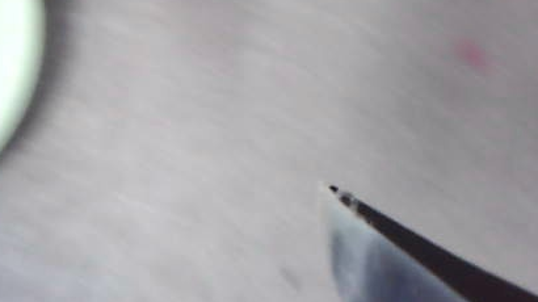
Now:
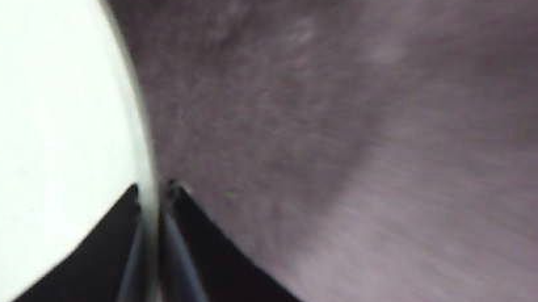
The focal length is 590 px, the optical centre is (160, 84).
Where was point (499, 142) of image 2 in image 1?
[175, 57]
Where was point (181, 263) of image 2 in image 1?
on the gripper
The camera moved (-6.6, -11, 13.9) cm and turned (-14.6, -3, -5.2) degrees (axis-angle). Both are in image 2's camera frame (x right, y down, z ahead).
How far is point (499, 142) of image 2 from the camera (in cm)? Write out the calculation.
Same point in image 1: (175, 57)
Lens distortion: small
Without the rotation = (175, 57) rotated by (14.6, 3, 5.2) degrees = (217, -96)
Parallax in x = 217 - 499 = -282 px
Pixels from centre = 217 - 160 = 57 px
Depth = (focal length × move right - pixels from centre × move ahead) / parallax = (590 × (-6.6) - 57 × 13.9) / (-282) = (-3894 - 792.3) / (-282) = -4686.3 / (-282) = 16.6 cm
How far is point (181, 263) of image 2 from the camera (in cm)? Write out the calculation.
Same point in image 1: it moves with the camera, so can't triangulate
Depth ≈ 9.6 cm
